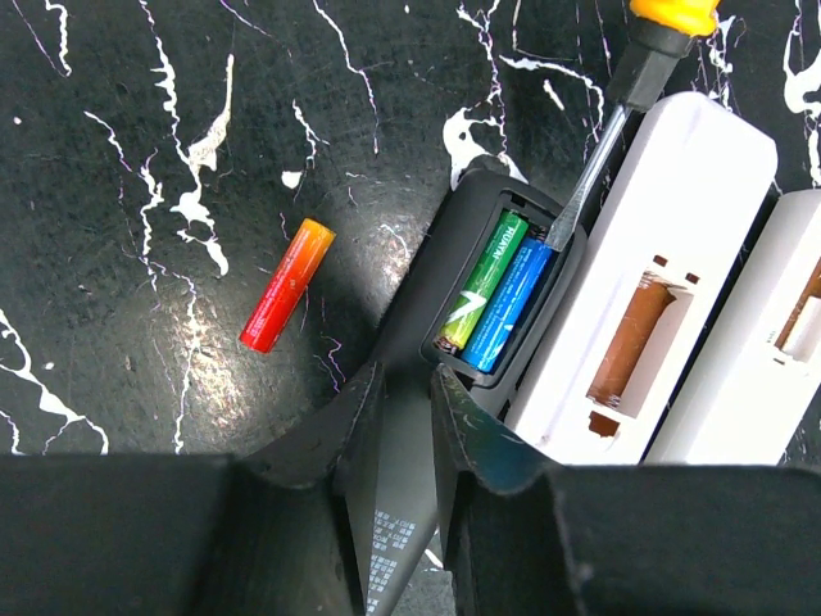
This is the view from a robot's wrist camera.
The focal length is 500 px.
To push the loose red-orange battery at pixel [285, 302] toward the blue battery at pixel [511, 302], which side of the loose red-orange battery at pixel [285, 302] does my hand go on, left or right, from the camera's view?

left

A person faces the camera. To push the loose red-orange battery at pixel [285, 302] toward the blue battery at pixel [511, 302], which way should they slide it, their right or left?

left

